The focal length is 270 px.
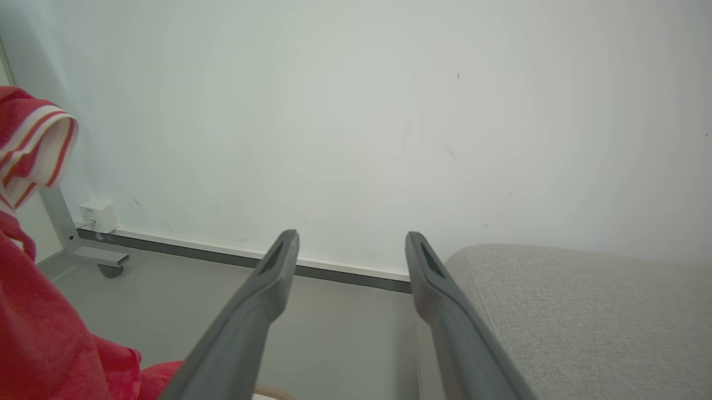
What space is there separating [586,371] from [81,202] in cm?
127.4

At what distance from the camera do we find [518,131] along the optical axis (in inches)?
22.74

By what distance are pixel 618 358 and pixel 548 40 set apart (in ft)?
1.805

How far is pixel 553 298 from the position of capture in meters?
0.322

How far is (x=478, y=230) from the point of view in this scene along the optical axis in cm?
69.5

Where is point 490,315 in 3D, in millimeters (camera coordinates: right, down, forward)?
(165, 115, 328)

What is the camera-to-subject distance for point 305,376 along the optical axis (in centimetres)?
57.0

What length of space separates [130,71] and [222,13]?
0.296 meters

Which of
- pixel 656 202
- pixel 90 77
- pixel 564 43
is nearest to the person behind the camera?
pixel 564 43

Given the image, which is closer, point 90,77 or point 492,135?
point 492,135

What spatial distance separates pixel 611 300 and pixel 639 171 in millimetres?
459

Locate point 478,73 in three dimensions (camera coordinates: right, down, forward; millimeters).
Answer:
(249, -298, 542)

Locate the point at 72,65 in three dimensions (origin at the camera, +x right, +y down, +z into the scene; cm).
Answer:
(-74.2, -41.0, 66.6)

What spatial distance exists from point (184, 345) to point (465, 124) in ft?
2.629

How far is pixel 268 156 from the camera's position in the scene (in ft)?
2.289

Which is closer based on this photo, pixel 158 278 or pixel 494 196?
pixel 494 196

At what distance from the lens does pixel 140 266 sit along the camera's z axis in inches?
32.69

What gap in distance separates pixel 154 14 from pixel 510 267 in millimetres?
886

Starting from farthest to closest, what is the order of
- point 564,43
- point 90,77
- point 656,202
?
point 90,77 > point 656,202 > point 564,43

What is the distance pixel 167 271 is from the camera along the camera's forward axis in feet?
2.694

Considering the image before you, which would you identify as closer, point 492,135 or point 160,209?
point 492,135

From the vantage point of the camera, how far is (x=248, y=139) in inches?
27.01

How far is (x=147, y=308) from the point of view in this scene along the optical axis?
694 millimetres
